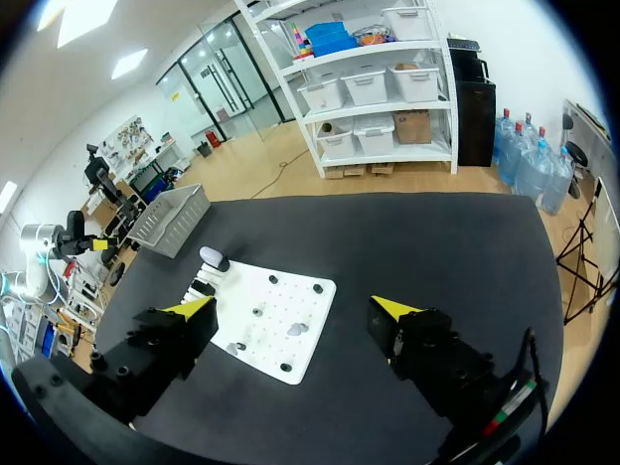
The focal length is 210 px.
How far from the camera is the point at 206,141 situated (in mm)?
4217

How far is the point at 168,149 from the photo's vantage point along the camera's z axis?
3.763 metres

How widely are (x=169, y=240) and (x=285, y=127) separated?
3.207 meters

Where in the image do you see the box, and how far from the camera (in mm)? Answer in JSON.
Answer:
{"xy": [175, 219], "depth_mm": 490}

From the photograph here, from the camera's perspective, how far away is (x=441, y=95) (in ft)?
3.291

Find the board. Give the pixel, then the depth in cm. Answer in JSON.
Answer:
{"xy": [293, 358], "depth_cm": 23.9}

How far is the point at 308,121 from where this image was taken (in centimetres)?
142.0

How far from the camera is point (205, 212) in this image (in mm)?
593

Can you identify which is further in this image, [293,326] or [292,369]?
[293,326]

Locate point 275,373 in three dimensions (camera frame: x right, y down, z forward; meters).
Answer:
(-0.043, 0.187, 0.230)

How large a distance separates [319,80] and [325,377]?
166.5cm

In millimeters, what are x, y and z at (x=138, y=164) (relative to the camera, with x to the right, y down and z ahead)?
(-3564, -1408, 3131)

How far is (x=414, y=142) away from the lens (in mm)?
1415

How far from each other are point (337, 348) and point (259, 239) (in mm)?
265

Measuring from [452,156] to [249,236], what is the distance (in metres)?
1.533

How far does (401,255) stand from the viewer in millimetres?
287

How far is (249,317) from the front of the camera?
0.301 m

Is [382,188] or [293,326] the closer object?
[293,326]

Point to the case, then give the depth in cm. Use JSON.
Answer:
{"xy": [211, 257], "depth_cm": 35.6}

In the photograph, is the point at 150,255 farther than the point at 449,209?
Yes
